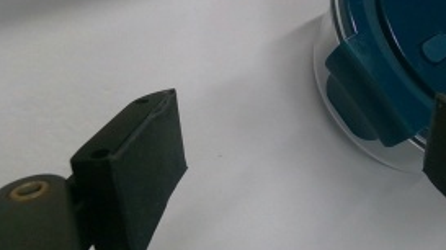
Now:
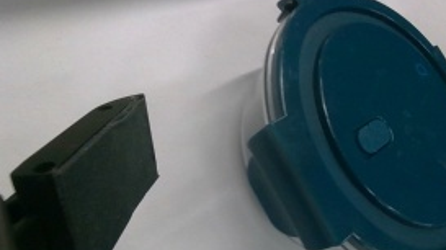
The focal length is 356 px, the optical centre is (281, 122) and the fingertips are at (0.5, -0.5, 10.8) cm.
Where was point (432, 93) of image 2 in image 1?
out of view
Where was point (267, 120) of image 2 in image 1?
[339, 40]
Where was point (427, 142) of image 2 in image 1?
out of view
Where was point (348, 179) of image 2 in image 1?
[416, 84]
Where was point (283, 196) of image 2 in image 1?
[361, 103]
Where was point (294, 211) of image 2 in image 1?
[372, 113]
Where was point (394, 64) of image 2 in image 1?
out of view
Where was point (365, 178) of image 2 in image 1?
[432, 83]
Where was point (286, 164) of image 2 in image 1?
[361, 73]
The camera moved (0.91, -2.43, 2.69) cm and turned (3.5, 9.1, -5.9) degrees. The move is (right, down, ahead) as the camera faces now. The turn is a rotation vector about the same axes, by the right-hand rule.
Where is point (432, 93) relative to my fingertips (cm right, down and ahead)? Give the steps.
Match in image 1: out of view, so can't triangulate
Estimated depth ≈ 19.7 cm
Right of the camera = (x − centre x) × depth / focal length = (432 − 281) × 19.7 / 356 = 8.4 cm
Down from the camera = (y − centre y) × depth / focal length = (93 − 122) × 19.7 / 356 = -1.6 cm
Offset = (right, down, depth) − fingertips = (8.4, -1.6, 19.7) − (0.5, -0.5, 10.8) = (7.9, -1.1, 8.9) cm
Is that point where the fingertips would close? no
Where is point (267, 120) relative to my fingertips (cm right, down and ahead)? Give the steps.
Match in image 1: (339, 40)
Lens distortion: small
Without the rotation = (339, 40) rotated by (-3.5, -9.1, 5.9) degrees = (288, 67)
Parallax in y = 67 − 120 = -53 px
Pixels from centre = 67 − 122 = -55 px
Depth = (focal length × move down − pixels from centre × move ahead) / parallax = (356 × (-2.43) − (-55) × 2.69) / (-53) = (-865.08 − (-147.95)) / (-53) = -717.13 / (-53) = 13.5 cm
Right of the camera = (x − centre x) × depth / focal length = (267 − 281) × 13.5 / 356 = -0.5 cm
Down from the camera = (y − centre y) × depth / focal length = (120 − 122) × 13.5 / 356 = -0.1 cm
Offset = (right, down, depth) − fingertips = (-0.5, -0.1, 13.5) − (0.5, -0.5, 10.8) = (-1.0, 0.4, 2.7) cm
Is that point where the fingertips would close? no
